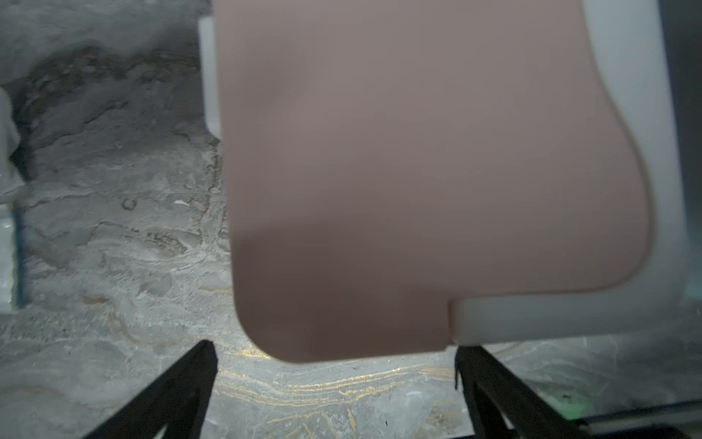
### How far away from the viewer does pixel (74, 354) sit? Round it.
Roughly 23 centimetres

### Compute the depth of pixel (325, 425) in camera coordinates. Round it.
Roughly 23 centimetres

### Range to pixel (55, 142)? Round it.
Roughly 24 centimetres

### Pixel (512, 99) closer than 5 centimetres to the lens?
No

